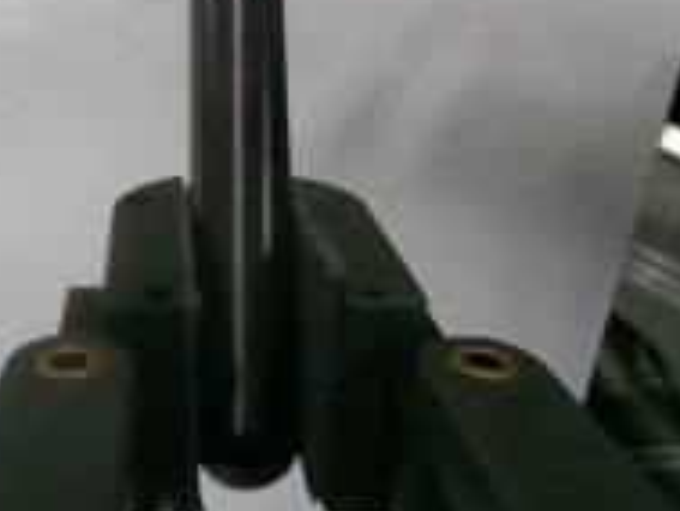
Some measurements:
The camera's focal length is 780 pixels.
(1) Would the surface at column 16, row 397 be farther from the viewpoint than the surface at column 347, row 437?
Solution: No.
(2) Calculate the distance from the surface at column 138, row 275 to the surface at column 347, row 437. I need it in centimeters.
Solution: The actual distance between the surface at column 138, row 275 and the surface at column 347, row 437 is close to 3.0 cm.
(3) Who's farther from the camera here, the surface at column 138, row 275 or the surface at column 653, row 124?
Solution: Seen from the camera, of the surface at column 138, row 275 and the surface at column 653, row 124 the further one is the surface at column 653, row 124.
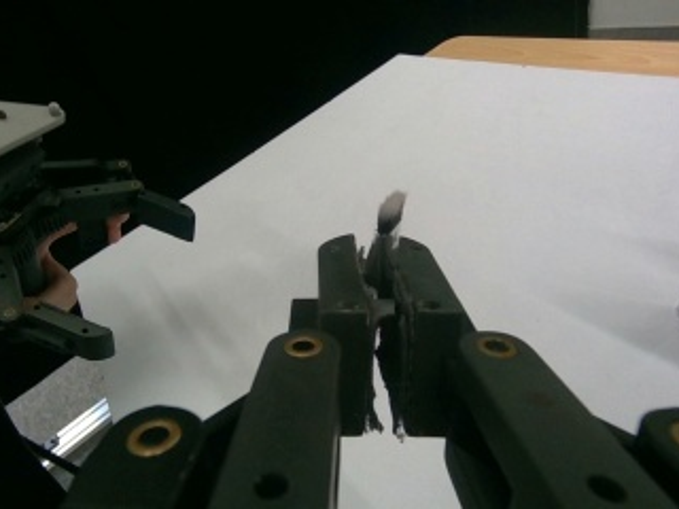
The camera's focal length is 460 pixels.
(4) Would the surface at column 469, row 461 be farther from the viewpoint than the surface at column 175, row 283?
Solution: No.
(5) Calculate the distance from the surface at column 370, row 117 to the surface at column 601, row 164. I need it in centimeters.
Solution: The actual distance between the surface at column 370, row 117 and the surface at column 601, row 164 is close to 25.3 cm.
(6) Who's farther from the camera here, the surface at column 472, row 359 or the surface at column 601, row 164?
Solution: Seen from the camera, of the surface at column 472, row 359 and the surface at column 601, row 164 the further one is the surface at column 601, row 164.
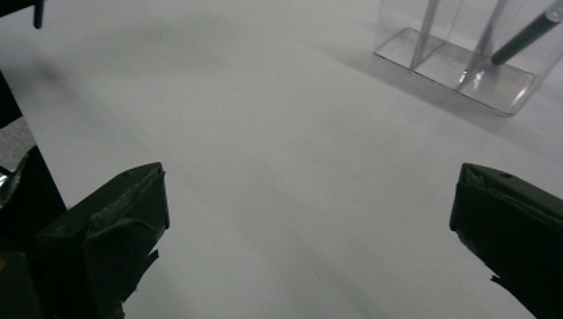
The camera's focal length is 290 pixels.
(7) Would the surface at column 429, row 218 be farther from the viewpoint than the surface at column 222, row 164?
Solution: No.
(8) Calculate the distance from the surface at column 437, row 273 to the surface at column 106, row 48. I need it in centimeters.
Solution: The actual distance between the surface at column 437, row 273 and the surface at column 106, row 48 is close to 39.2 cm.
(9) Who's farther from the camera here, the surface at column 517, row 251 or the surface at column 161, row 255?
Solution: Seen from the camera, of the surface at column 517, row 251 and the surface at column 161, row 255 the further one is the surface at column 161, row 255.
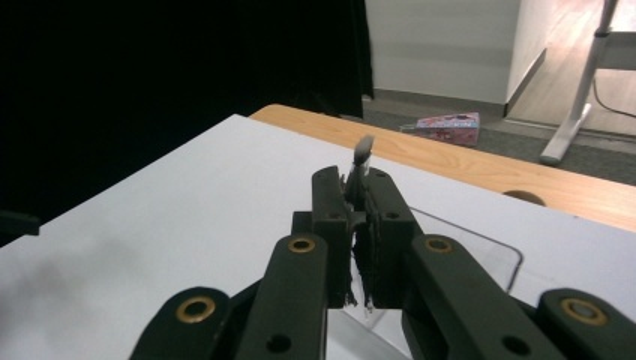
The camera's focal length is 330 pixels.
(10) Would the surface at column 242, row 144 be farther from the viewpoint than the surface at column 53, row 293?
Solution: Yes.
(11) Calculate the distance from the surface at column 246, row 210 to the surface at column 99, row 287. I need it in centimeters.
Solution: The actual distance between the surface at column 246, row 210 and the surface at column 99, row 287 is close to 19.0 cm.
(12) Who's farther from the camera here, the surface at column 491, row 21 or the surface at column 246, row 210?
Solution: Seen from the camera, of the surface at column 491, row 21 and the surface at column 246, row 210 the further one is the surface at column 491, row 21.
